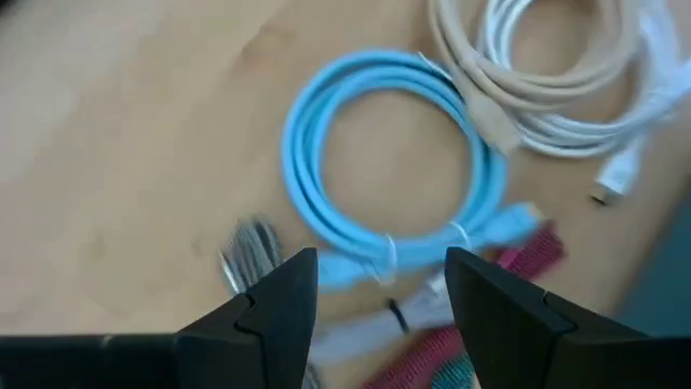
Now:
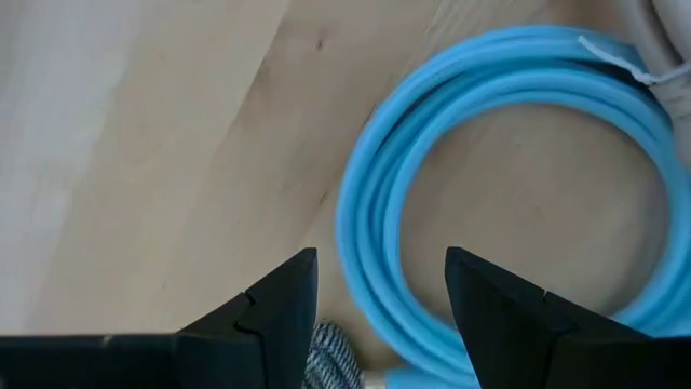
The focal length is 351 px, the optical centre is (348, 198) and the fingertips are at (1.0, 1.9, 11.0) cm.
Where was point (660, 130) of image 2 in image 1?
[460, 106]
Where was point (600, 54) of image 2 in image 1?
[427, 61]
